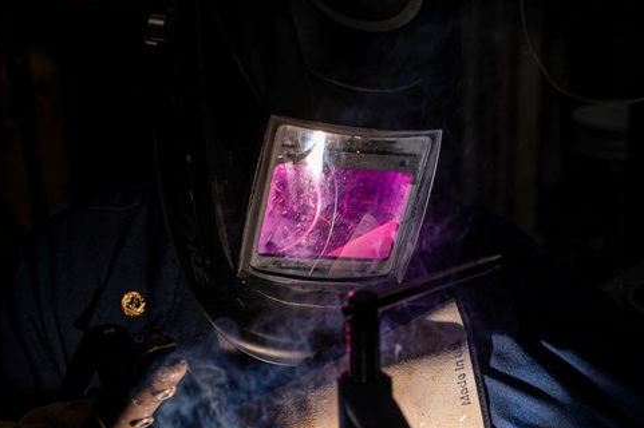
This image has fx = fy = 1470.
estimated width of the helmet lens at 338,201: 124 mm
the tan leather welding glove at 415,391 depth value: 1169 mm
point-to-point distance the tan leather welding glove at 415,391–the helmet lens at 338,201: 163 mm
